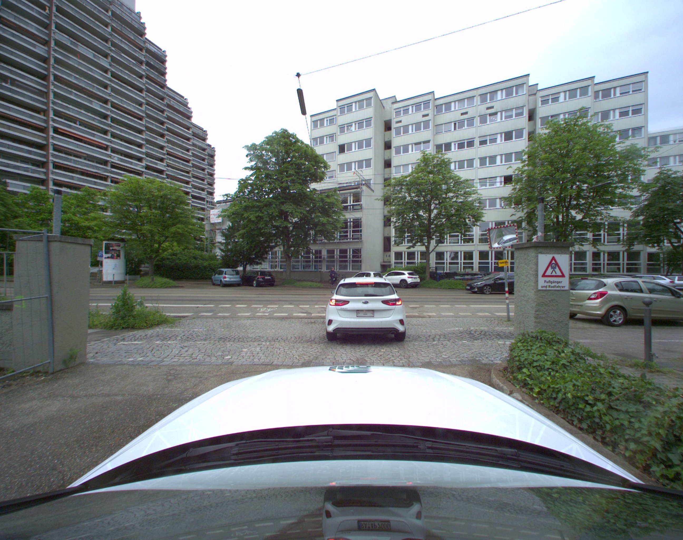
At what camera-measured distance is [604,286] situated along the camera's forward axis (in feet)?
25.7

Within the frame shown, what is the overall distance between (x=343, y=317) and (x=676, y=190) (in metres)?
36.3

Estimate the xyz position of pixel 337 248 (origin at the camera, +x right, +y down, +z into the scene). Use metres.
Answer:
(-1.07, -2.52, 32.80)

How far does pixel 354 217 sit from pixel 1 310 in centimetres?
2956

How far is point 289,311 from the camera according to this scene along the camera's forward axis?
1004cm

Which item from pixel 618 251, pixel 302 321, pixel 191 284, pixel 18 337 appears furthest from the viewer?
pixel 618 251

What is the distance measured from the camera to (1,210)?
79.3ft

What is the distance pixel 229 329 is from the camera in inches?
273

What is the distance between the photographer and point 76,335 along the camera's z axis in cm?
391

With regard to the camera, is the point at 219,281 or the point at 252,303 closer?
the point at 252,303

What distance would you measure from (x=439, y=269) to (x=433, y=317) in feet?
93.9

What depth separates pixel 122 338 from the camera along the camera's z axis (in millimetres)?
5776

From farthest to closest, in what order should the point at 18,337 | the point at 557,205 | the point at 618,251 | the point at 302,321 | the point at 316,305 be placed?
the point at 618,251 → the point at 557,205 → the point at 316,305 → the point at 302,321 → the point at 18,337

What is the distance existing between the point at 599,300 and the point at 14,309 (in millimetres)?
13147

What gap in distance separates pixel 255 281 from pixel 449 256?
1021 inches

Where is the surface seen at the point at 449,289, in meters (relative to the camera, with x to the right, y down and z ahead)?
(8.70, 1.74, 21.65)

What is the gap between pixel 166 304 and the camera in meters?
11.5

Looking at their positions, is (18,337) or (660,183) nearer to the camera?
(18,337)

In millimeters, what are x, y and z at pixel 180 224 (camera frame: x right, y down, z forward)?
(-15591, -4059, 24018)

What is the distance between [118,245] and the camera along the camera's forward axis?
77.2 ft

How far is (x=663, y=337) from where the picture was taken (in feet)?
19.3

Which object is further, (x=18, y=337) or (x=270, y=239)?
(x=270, y=239)

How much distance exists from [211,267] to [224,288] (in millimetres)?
9325
